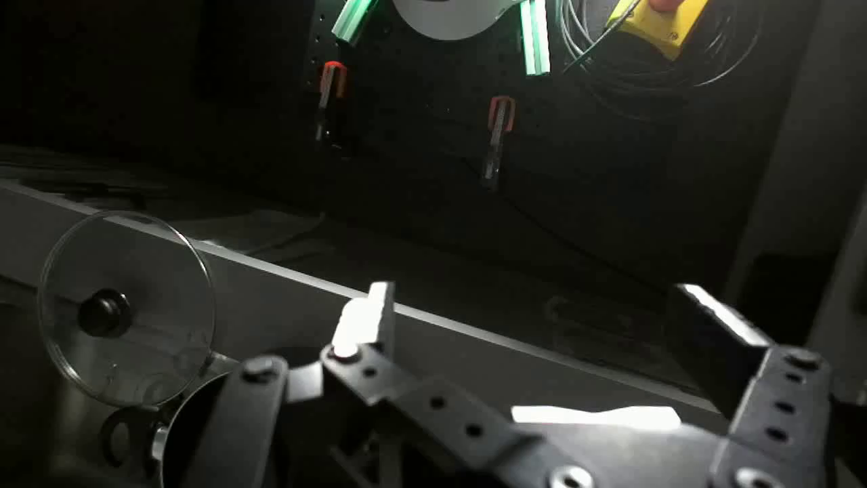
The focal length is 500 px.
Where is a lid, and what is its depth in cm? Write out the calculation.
Position in the image: (118, 348)
Opposite edges: (125, 211), (125, 405)
Span in pixels = 405 - 211 = 194 px
Actual span ≈ 25.1 cm
Distance = focal length · actual span / span in pixels = 500 · 25.1 / 194 = 64.7 cm
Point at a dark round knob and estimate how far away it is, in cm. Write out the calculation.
Position in the image: (103, 310)
Opposite edges: (104, 289), (104, 337)
Span in pixels = 337 - 289 = 48 px
Actual span ≈ 5.4 cm
Distance = focal length · actual span / span in pixels = 500 · 5.4 / 48 = 56.2 cm
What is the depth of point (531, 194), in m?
0.79
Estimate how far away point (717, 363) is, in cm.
13.3
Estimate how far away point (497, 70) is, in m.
0.56
